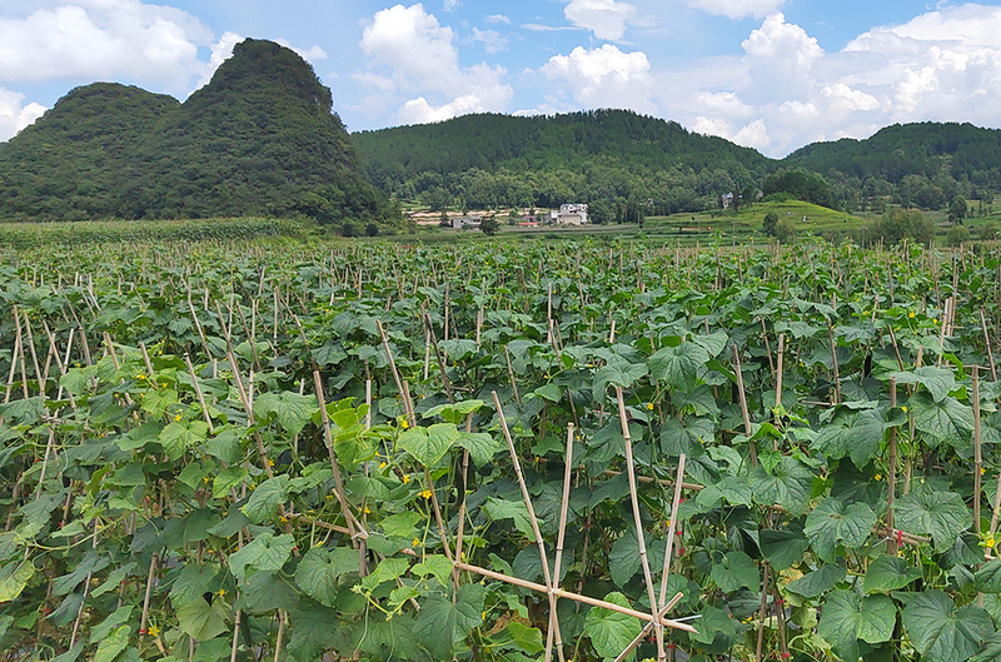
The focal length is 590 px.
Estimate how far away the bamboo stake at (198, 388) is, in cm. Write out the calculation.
Opposite edges: (185, 353), (212, 433)
Actual size ≈ 33.3 cm
Size in pixels = sqrt((212 - 185)^2 + (433 - 353)^2) = 84 px
Depth = focal length * actual size / size in pixels = 590 * 33.3 / 84 = 233.9 cm
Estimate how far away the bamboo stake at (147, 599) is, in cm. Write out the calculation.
Opposite edges: (154, 552), (142, 636)
Actual size ≈ 38.8 cm
Size in pixels = sqrt((154 - 142)^2 + (636 - 552)^2) = 85 px
Depth = focal length * actual size / size in pixels = 590 * 38.8 / 85 = 269.3 cm
